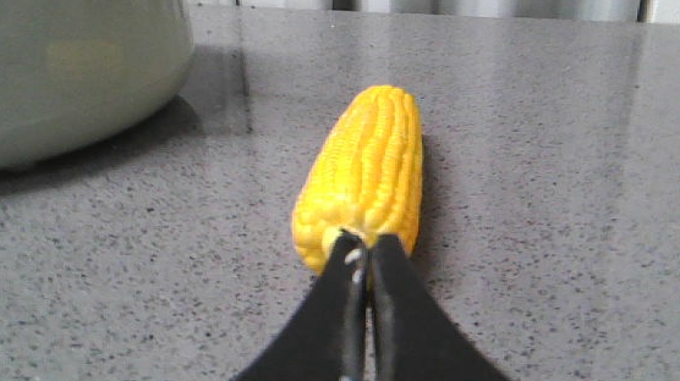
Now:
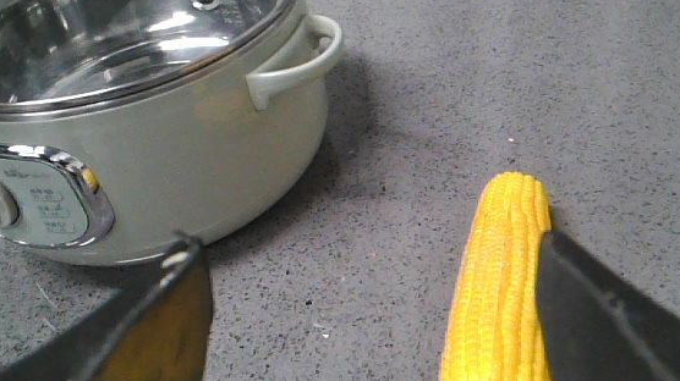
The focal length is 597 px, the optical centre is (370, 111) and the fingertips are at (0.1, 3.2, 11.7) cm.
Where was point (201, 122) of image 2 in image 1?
out of view
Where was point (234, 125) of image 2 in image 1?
out of view
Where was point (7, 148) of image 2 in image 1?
out of view
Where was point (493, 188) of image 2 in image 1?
[362, 93]
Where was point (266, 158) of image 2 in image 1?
[113, 57]
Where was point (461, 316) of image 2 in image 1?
[321, 160]
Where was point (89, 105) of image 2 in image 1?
out of view
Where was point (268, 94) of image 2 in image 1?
out of view
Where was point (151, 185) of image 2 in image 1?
out of view
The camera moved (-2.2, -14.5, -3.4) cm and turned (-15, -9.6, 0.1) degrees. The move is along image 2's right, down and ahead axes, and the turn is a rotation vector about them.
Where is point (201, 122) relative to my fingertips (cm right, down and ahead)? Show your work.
In image 1: out of view, so can't triangulate
Estimated depth ≈ 32.1 cm
Right of the camera = (x - centre x) · depth / focal length = (201 - 370) · 32.1 / 597 = -9.1 cm
Down from the camera = (y - centre y) · depth / focal length = (122 - 111) · 32.1 / 597 = 0.6 cm
From the fingertips = (right, down, depth) - fingertips = (-9.1, 0.6, 32.1) - (0.1, 3.2, 11.7) = (-9.2, -2.6, 20.4) cm
Between the fingers? no
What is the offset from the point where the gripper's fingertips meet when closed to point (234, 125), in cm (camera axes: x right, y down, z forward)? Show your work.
In image 1: out of view, so can't triangulate
Estimated depth ≈ 33.5 cm
Right of the camera = (x - centre x) · depth / focal length = (234 - 370) · 33.5 / 597 = -7.6 cm
Down from the camera = (y - centre y) · depth / focal length = (125 - 111) · 33.5 / 597 = 0.8 cm
From the fingertips = (right, down, depth) - fingertips = (-7.6, 0.8, 33.5) - (0.1, 3.2, 11.7) = (-7.7, -2.4, 21.8) cm
Between the fingers? no
